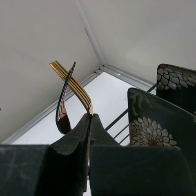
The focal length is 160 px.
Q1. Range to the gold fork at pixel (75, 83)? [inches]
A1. 5.2 inches

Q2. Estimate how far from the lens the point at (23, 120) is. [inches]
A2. 29.7 inches

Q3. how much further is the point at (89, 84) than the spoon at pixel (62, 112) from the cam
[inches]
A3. 24.0 inches

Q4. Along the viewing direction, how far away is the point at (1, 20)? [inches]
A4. 22.0 inches

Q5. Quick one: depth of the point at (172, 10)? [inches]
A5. 14.3 inches

